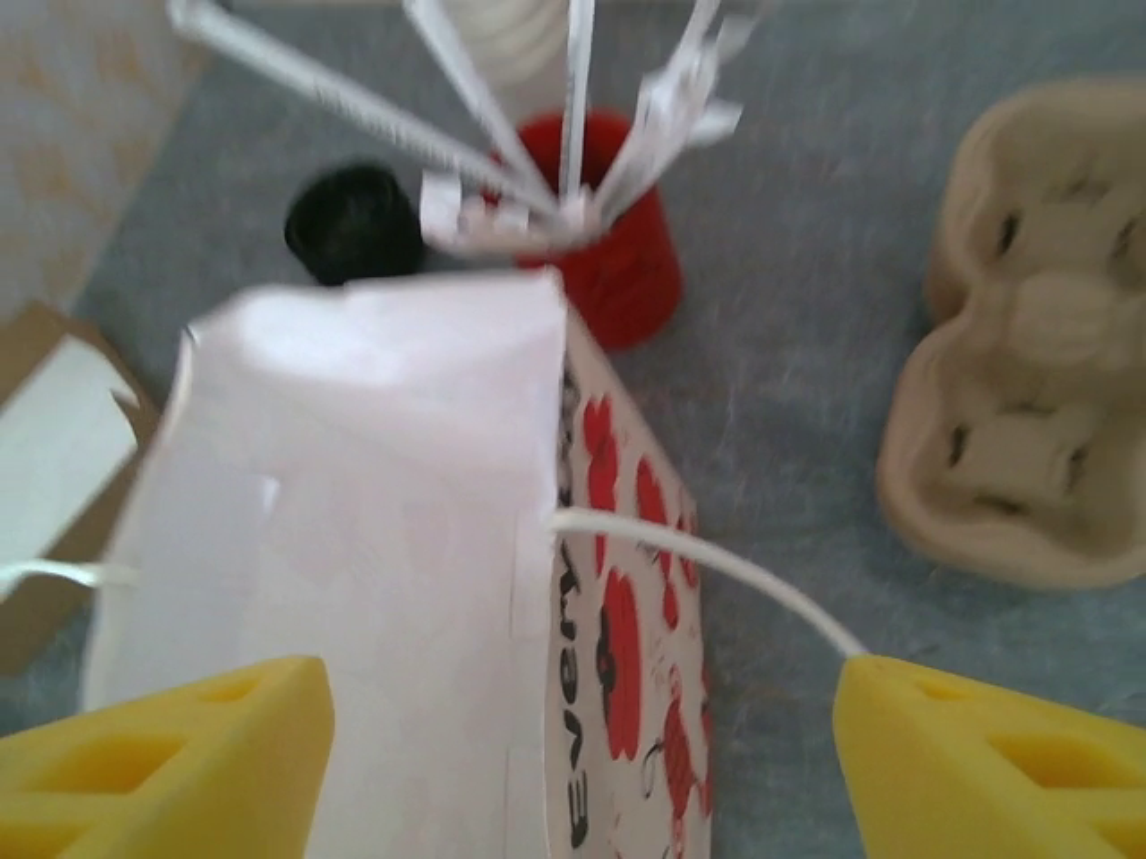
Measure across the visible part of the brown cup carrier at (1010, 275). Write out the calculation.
Real size ≈ 21.6 cm
Edges: (1010, 97), (1010, 582)
Size in the image = 582 − 97 = 485 px
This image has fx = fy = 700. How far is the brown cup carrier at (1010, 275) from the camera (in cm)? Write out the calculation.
Depth = focal length × real size ÷ size in the image = 700 × 21.6 ÷ 485 = 31.2 cm
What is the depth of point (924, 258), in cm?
41.7
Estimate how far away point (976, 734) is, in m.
0.069
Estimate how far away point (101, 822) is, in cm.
5.6
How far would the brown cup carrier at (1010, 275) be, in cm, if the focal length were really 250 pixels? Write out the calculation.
Depth = focal length × real size ÷ size in the image = 250 × 21.6 ÷ 485 = 11.1 cm
